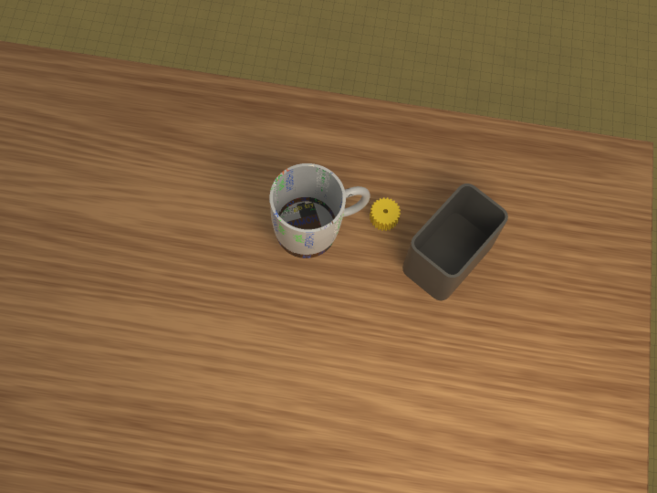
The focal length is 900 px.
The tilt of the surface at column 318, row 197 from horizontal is 84 degrees.
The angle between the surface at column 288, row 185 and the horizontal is 88 degrees.
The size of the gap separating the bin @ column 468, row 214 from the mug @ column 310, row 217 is 75 mm.
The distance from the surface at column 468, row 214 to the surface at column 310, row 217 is 195 mm.
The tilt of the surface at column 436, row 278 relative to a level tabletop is 90 degrees.
